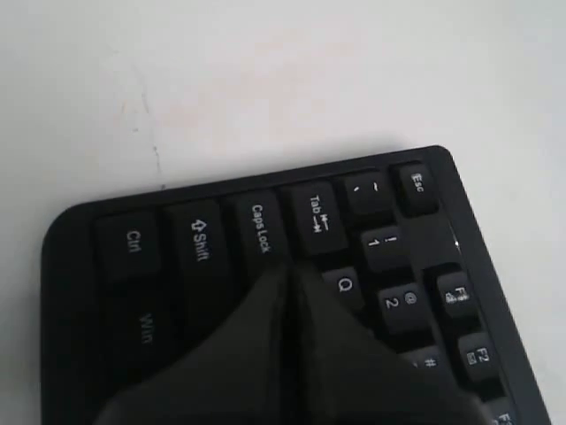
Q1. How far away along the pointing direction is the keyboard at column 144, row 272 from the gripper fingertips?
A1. Around 0.008 m to go.

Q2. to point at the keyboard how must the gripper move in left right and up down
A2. 0.041 m left and 0.009 m up, roughly.

